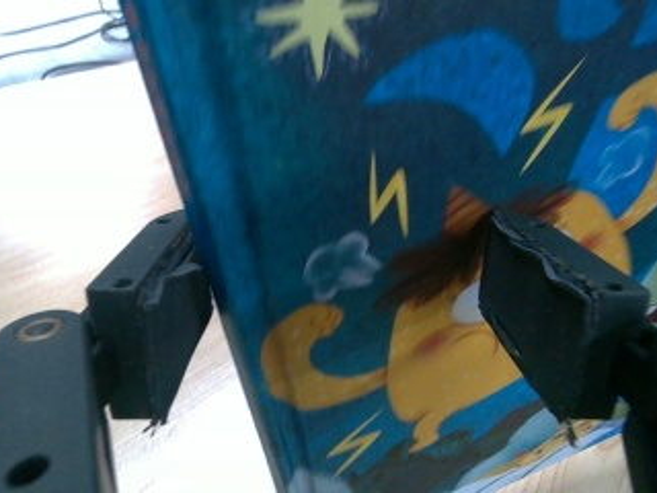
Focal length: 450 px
Seen from the camera, the surface at x=37, y=54 lies at a depth of 168.0 centimeters.
The photo places the surface at x=356, y=395 at a depth of 10.9 centimeters.
Depth-wise, of the surface at x=274, y=370 and the surface at x=44, y=344, the nearer is the surface at x=44, y=344.
